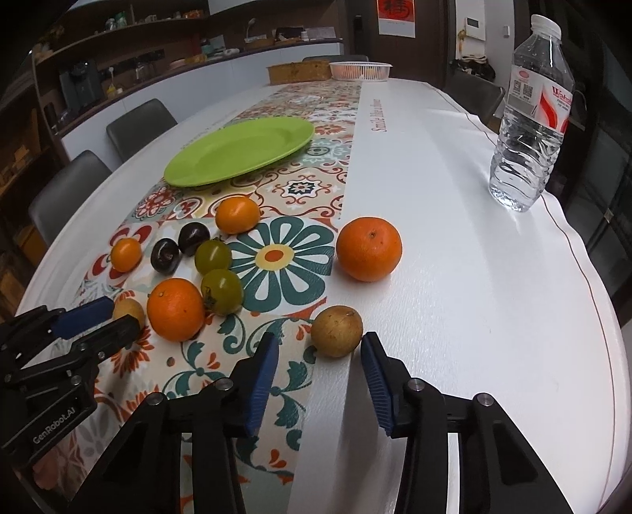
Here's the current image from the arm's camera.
**Question:** right or left: where does the orange fruit located at (369, 243) have to go to get to the green plate located at (244, 147)?
[A] right [B] left
**Answer:** B

**Question:** Benchmarked against the green plate located at (244, 147), is the orange fruit located at (369, 243) farther or closer from the viewer's standpoint?
[A] farther [B] closer
**Answer:** B

**Question:** The direction from the green plate located at (244, 147) to the orange fruit located at (369, 243) in the image: down or up?
[A] down [B] up
**Answer:** A

**Question:** Based on the photo, is the orange fruit located at (369, 243) narrow enough to grip with fingers that open to 2 cm?
[A] No [B] Yes
**Answer:** A

